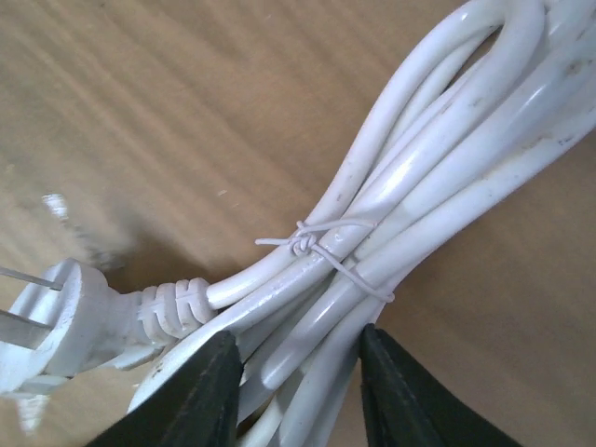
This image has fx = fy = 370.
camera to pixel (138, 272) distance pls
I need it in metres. About 0.113 metres from the camera.
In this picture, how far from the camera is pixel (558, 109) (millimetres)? 79 millimetres, roughly.
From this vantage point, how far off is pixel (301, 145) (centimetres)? Depth: 10.7 centimetres.
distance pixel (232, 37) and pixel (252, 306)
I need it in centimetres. My estimate is 7.8 centimetres.
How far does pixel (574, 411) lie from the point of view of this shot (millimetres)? 106 millimetres, roughly.
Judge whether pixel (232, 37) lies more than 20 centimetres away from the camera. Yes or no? no
